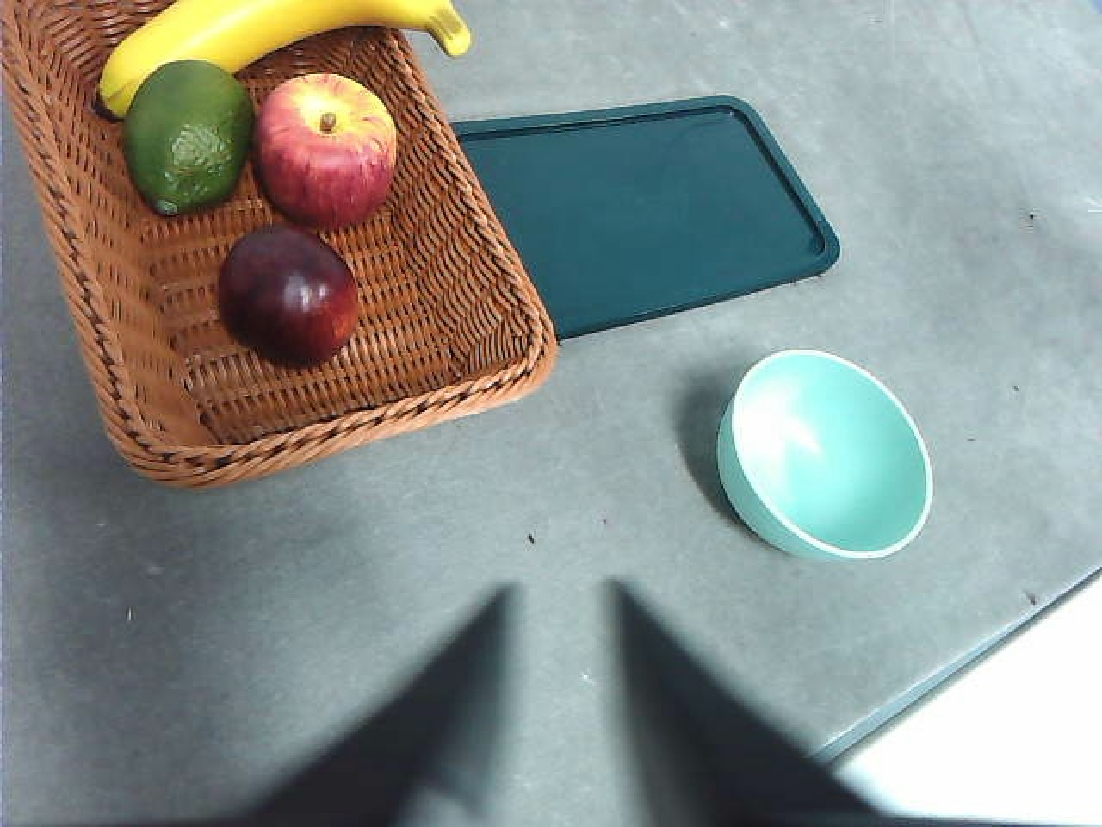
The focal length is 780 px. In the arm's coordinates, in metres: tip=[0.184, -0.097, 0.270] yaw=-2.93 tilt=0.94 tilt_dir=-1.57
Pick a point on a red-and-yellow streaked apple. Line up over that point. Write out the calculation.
Red-and-yellow streaked apple: pixel (324, 150)
Where the gripper would land: (409, 791)
Error right in the picture ~ -0.075 m
Error up in the picture ~ 0.267 m
Picture right, in the arm's axes = (cos(yaw), sin(yaw)) = (cos(-2.93), sin(-2.93)) = (-0.978, -0.210)
Picture up, in the arm's axes = (-sin(yaw), cos(yaw)) = (0.210, -0.978)
Move = error right * picture right + error up * picture up = -0.075 * (-0.978, -0.210) + 0.267 * (0.210, -0.978) = (0.129, -0.245) m
Goal = tip + move = (0.184, -0.097) + (0.129, -0.245) = (0.313, -0.342) m
Distance to move = sqrt(0.129**2 + (-0.245)**2) = 0.277 m
Lined up before the move (within 0.02 m)? 0.277 >= 0.02, so no
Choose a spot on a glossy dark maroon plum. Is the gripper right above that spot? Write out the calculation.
Glossy dark maroon plum: pixel (288, 293)
Where the gripper would land: (409, 791)
Error right in the picture ~ -0.079 m
Error up in the picture ~ 0.189 m
Picture right, in the arm's axes = (cos(yaw), sin(yaw)) = (cos(-2.93), sin(-2.93)) = (-0.978, -0.210)
Picture up, in the arm's axes = (-sin(yaw), cos(yaw)) = (0.210, -0.978)
Move = error right * picture right + error up * picture up = -0.079 * (-0.978, -0.210) + 0.189 * (0.210, -0.978) = (0.117, -0.168) m
Goal = tip + move = (0.184, -0.097) + (0.117, -0.168) = (0.301, -0.265) m
Distance to move = sqrt(0.117**2 + (-0.168)**2) = 0.205 m
Lined up (within 0.02 m)? 0.205 >= 0.02, so no
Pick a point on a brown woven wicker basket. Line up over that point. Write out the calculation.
Brown woven wicker basket: pixel (486, 293)
Where the gripper would land: (409, 791)
Error right in the picture ~ 0.012 m
Error up in the picture ~ 0.226 m
Picture right, in the arm's axes = (cos(yaw), sin(yaw)) = (cos(-2.93), sin(-2.93)) = (-0.978, -0.210)
Picture up, in the arm's axes = (-sin(yaw), cos(yaw)) = (0.210, -0.978)
Move = error right * picture right + error up * picture up = 0.012 * (-0.978, -0.210) + 0.226 * (0.210, -0.978) = (0.036, -0.224) m
Goal = tip + move = (0.184, -0.097) + (0.036, -0.224) = (0.220, -0.321) m
Distance to move = sqrt(0.036**2 + (-0.224)**2) = 0.227 m
Lined up before the move (within 0.02 m)? 0.227 >= 0.02, so no
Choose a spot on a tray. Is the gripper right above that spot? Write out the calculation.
Tray: pixel (646, 207)
Where the gripper would land: (409, 791)
Error right in the picture ~ 0.122 m
Error up in the picture ~ 0.356 m
Picture right, in the arm's axes = (cos(yaw), sin(yaw)) = (cos(-2.93), sin(-2.93)) = (-0.978, -0.210)
Picture up, in the arm's axes = (-sin(yaw), cos(yaw)) = (0.210, -0.978)
Move = error right * picture right + error up * picture up = 0.122 * (-0.978, -0.210) + 0.356 * (0.210, -0.978) = (-0.045, -0.374) m
Goal = tip + move = (0.184, -0.097) + (-0.045, -0.374) = (0.139, -0.471) m
Distance to move = sqrt((-0.045)**2 + (-0.374)**2) = 0.377 m
Lined up (within 0.02 m)? 0.377 >= 0.02, so no
